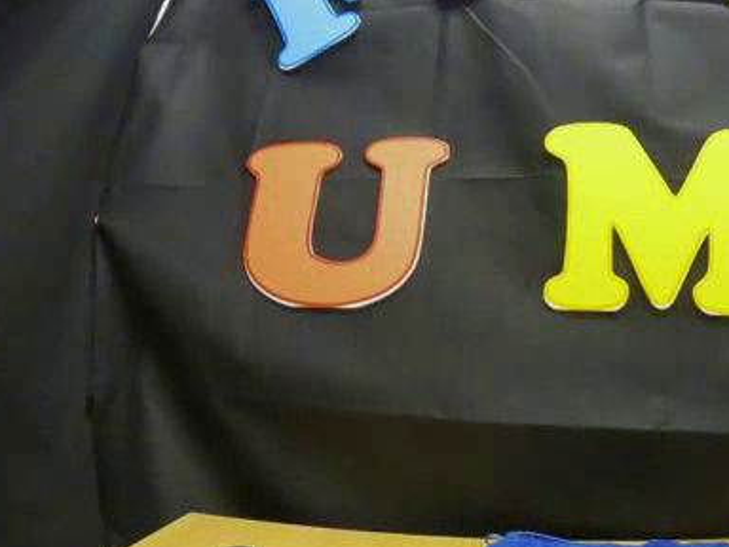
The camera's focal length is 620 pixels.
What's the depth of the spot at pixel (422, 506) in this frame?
approx. 29.1 in
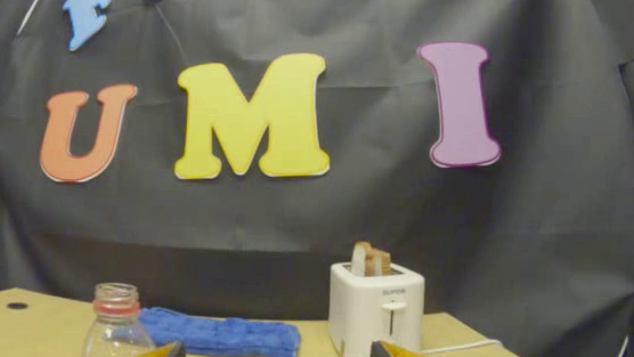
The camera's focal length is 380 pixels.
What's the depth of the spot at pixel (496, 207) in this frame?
approx. 27.0 in
